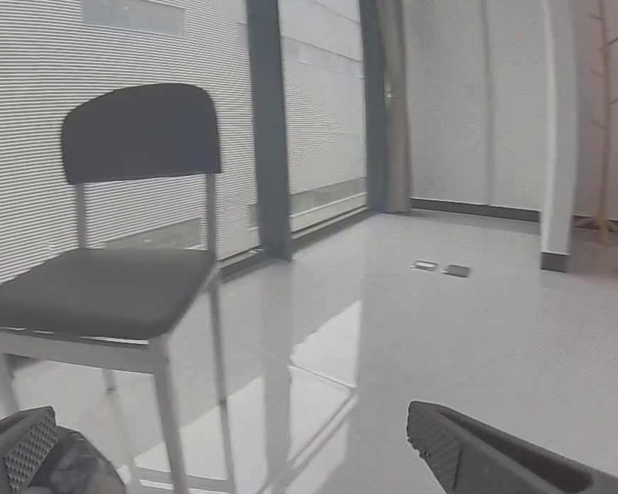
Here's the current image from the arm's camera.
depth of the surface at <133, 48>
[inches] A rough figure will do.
The camera is 48 in from the surface at <133, 48>.
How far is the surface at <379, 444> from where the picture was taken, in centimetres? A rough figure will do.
82 cm.
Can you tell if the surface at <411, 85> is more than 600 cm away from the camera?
no
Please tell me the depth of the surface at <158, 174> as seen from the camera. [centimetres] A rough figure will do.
Around 73 cm.
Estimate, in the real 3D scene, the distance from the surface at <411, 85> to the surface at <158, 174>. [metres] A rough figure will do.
About 2.88 m, straight-line.
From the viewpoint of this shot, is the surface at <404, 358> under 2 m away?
yes
